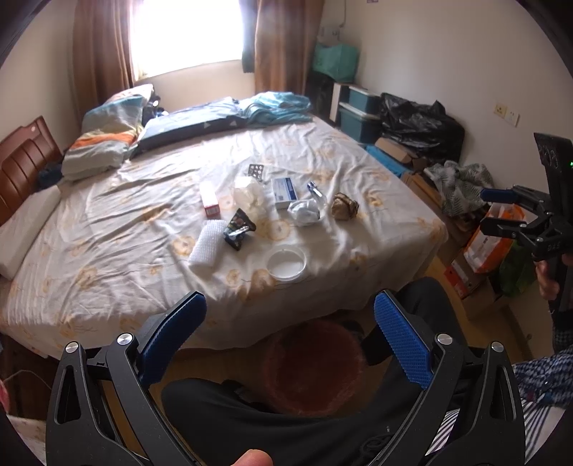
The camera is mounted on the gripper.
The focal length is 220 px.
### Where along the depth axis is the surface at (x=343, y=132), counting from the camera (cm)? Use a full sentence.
The range from the camera to the surface at (x=343, y=132) is 189 cm.

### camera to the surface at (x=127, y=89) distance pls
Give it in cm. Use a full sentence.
The surface at (x=127, y=89) has a depth from the camera of 138 cm.

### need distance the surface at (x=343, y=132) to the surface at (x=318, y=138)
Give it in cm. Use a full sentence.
Taking depth into account, the surface at (x=343, y=132) and the surface at (x=318, y=138) are 110 cm apart.

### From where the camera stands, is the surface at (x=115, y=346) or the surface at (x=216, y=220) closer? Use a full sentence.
Between the surface at (x=115, y=346) and the surface at (x=216, y=220), the lens is nearest to the surface at (x=115, y=346).

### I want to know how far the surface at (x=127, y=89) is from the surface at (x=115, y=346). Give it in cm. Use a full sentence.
Measured in 3D, the distance from the surface at (x=127, y=89) to the surface at (x=115, y=346) is 245 cm.

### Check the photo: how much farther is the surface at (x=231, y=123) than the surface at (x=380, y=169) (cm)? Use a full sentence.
Along the optical axis, the surface at (x=231, y=123) is offset behind the surface at (x=380, y=169) by 26 cm.

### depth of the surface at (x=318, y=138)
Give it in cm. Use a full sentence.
The camera's distance to the surface at (x=318, y=138) comes out to 100 cm.

